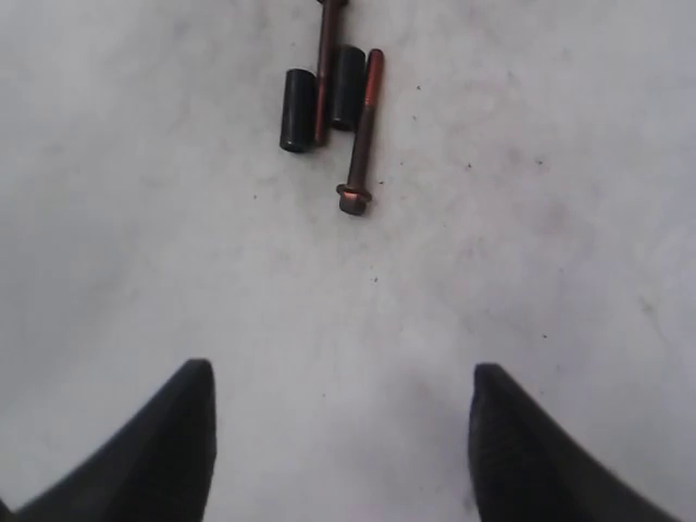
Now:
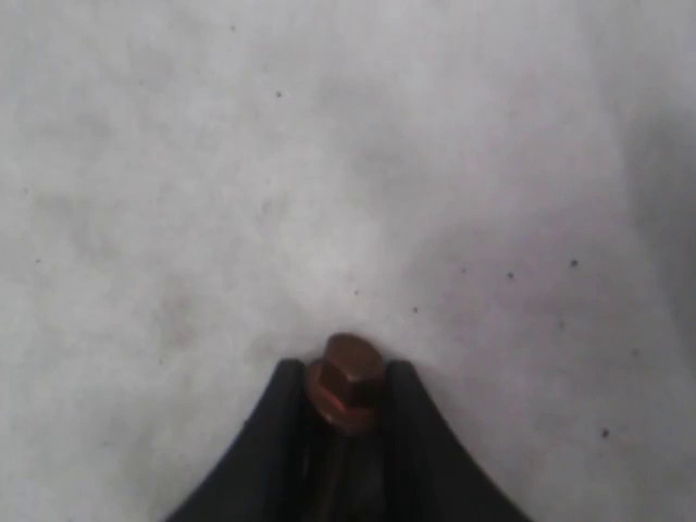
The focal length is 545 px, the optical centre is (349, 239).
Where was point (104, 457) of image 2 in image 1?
[239, 84]
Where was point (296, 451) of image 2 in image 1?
on the gripper
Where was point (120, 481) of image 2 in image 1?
[248, 95]
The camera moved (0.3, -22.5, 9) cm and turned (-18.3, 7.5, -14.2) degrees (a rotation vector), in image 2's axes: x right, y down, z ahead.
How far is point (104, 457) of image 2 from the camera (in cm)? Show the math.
Same point in image 1: (239, 84)
Lens distortion: small
Corrected for the turn = (239, 84) rotated by (18.3, -7.5, 14.2) degrees = (212, -179)
Shift in y = -179 - 457 = -636 px
Pixels from centre = -179 - 239 = -418 px
Depth = (focal length * move down - pixels from centre * move ahead) / shift = (545 * (-22.5) - (-418) * 9) / (-636) = (-12262.5 - (-3762)) / (-636) = -8500.5 / (-636) = 13.4 cm
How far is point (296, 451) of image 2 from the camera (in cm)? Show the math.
Same point in image 1: it moves with the camera, so can't triangulate
Estimated depth ≈ 10.1 cm
